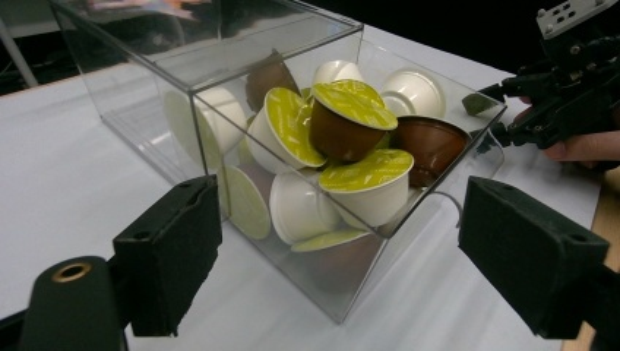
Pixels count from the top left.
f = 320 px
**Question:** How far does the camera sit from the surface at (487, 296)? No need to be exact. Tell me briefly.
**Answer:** It's about 233 millimetres away.

